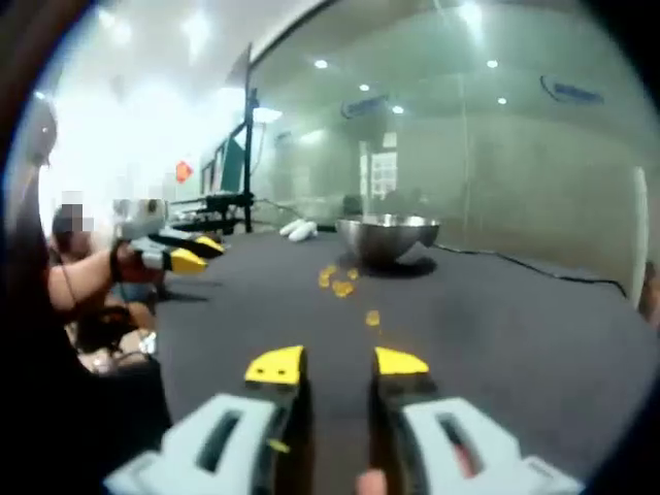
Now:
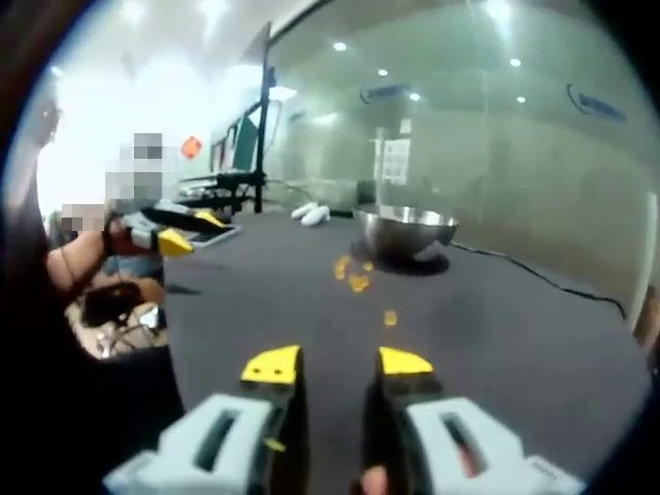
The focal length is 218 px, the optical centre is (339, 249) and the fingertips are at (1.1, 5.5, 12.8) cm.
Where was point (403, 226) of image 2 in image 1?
[385, 230]
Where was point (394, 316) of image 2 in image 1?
[377, 316]
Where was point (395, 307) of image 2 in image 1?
[379, 308]
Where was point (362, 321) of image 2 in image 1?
[350, 324]
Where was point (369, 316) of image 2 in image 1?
[355, 319]
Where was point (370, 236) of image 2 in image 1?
[354, 243]
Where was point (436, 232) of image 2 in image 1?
[418, 233]
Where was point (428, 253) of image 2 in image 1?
[411, 255]
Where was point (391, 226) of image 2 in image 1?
[373, 231]
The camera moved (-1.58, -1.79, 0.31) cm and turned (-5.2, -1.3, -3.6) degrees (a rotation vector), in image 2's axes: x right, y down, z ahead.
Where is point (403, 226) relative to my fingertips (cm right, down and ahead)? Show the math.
Match in image 1: (385, 230)
Lens distortion: small
With the camera's turn undone = (385, 230) rotated by (5.2, 1.3, 3.6) degrees = (393, 213)
Parallax in y = 213 − 226 = -13 px
Pixels from centre = 213 − 249 = -36 px
Depth = (focal length × move down − pixels from centre × move ahead) ÷ parallax = (218 × (-1.79) − (-36) × 0.31) ÷ (-13) = (-390.22 − (-11.16)) ÷ (-13) = -379.06 ÷ (-13) = 29.2 cm
Right of the camera ≈ 9.0 cm
Down from the camera ≈ -3.3 cm
Offset = (right, down, depth) − fingertips = (9.0, -3.3, 29.2) − (1.1, 5.5, 12.8) = (7.9, -8.8, 16.4) cm
Between the fingers? no
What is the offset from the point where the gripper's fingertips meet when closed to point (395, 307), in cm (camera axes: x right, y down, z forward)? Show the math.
Match in image 1: (379, 308)
Lens distortion: small
With the camera's turn undone = (379, 308) rotated by (5.2, 1.3, 3.6) degrees = (380, 290)
Parallax in y = 290 − 307 = -17 px
Pixels from centre = 290 − 249 = 41 px
Depth = (focal length × move down − pixels from centre × move ahead) ÷ parallax = (218 × (-1.79) − 41 × 0.31) ÷ (-17) = (-390.22 − 12.71) ÷ (-17) = -402.93 ÷ (-17) = 23.7 cm
Right of the camera ≈ 6.5 cm
Down from the camera ≈ 6.6 cm
Offset = (right, down, depth) − fingertips = (6.5, 6.6, 23.7) − (1.1, 5.5, 12.8) = (5.4, 1.1, 10.9) cm
Between the fingers? no
